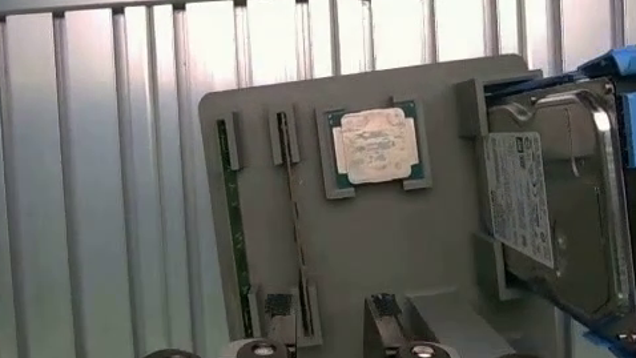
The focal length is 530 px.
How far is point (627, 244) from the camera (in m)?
0.18
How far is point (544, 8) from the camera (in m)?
0.33
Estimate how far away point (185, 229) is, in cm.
34.2
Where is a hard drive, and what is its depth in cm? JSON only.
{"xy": [583, 218], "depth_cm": 20.3}
